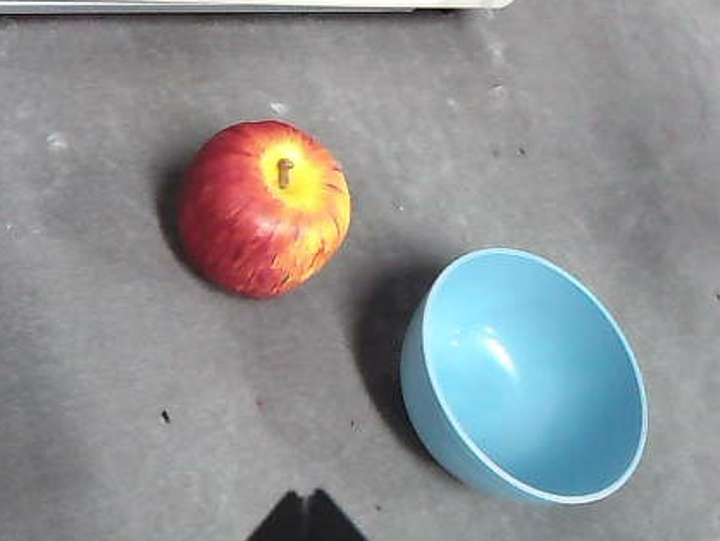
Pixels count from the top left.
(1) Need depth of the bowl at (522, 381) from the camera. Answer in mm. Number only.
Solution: 409
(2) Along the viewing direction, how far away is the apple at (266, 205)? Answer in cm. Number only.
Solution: 32.0
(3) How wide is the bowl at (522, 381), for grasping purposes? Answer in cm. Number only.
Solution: 11.5
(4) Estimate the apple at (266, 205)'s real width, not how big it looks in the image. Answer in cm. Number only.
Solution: 7.1
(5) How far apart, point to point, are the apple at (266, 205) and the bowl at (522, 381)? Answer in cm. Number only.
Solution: 17.6
